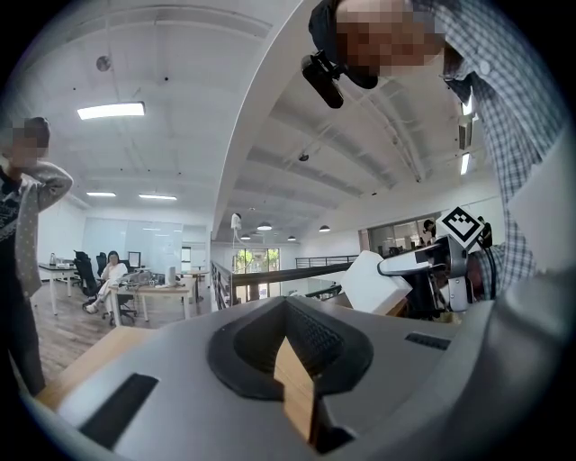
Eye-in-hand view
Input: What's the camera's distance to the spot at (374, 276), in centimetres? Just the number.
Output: 21.9
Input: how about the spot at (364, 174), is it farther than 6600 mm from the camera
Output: No
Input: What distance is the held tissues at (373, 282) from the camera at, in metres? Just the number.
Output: 0.217
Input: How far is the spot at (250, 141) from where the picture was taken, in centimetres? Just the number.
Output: 114.0
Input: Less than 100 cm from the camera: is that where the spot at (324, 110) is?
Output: No
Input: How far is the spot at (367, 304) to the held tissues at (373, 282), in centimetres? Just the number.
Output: 4.4
